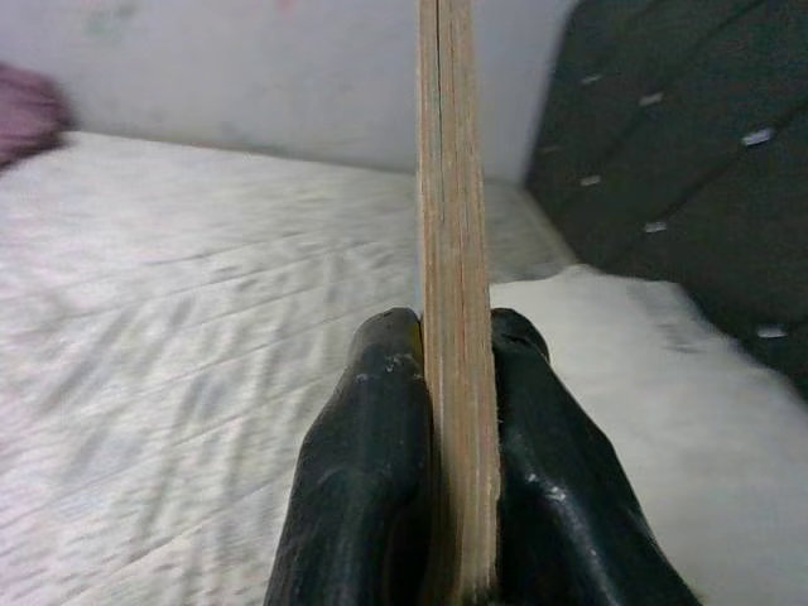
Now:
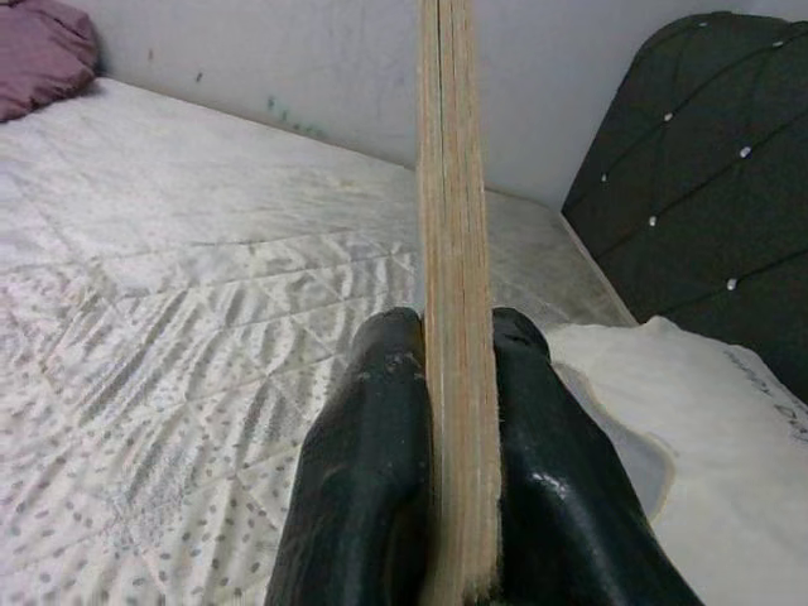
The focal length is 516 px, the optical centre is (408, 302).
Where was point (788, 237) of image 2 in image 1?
[690, 172]
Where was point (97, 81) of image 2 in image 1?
[61, 135]
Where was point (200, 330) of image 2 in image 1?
[146, 335]
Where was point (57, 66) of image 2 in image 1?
[21, 126]
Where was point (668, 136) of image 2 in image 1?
[592, 98]
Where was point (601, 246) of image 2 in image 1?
[553, 214]
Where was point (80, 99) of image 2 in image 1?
[45, 152]
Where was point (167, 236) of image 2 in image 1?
[123, 260]
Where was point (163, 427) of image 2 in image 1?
[109, 418]
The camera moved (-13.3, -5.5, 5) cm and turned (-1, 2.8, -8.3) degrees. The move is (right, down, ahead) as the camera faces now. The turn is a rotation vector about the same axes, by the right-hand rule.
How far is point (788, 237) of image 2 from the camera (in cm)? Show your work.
Same point in image 1: (690, 172)
Lens distortion: small
With the camera's turn undone = (690, 172) rotated by (1, -2.8, 8.3) degrees = (675, 205)
Disparity in x = 675 − 788 = -113 px
Pixels from centre = 675 − 408 = 267 px
Depth = (focal length × move right − pixels from centre × move ahead) ÷ disparity = (516 × (-13.3) − 267 × 5) ÷ (-113) = (-6862.8 − 1335) ÷ (-113) = -8197.8 ÷ (-113) = 72.5 cm
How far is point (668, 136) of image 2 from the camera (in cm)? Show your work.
Same point in image 1: (592, 98)
Lens distortion: small
With the camera's turn undone = (592, 98) rotated by (1, -2.8, 8.3) degrees = (593, 118)
Disparity in x = 593 − 668 = -75 px
Pixels from centre = 593 − 408 = 185 px
Depth = (focal length × move right − pixels from centre × move ahead) ÷ disparity = (516 × (-13.3) − 185 × 5) ÷ (-75) = (-6862.8 − 925) ÷ (-75) = -7787.8 ÷ (-75) = 103.8 cm
